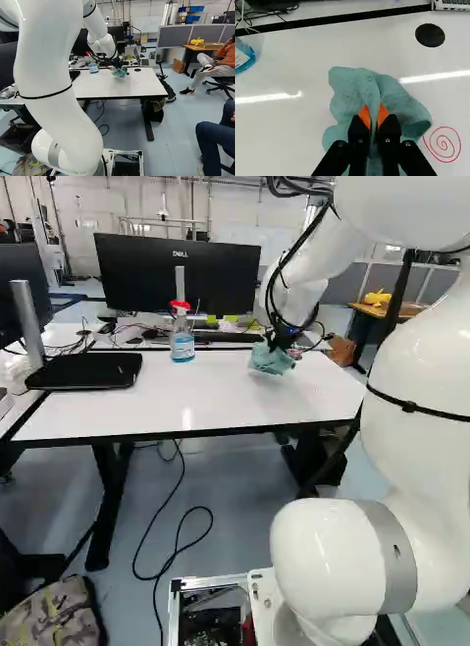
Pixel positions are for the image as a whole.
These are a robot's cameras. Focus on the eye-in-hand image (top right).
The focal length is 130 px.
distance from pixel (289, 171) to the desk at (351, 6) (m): 0.48
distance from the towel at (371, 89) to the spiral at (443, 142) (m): 0.24
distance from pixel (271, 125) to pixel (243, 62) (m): 0.19
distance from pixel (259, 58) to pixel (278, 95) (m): 0.13
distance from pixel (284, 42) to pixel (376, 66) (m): 0.28
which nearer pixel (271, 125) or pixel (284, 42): pixel (271, 125)
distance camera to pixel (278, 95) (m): 0.37
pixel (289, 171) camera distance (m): 0.29
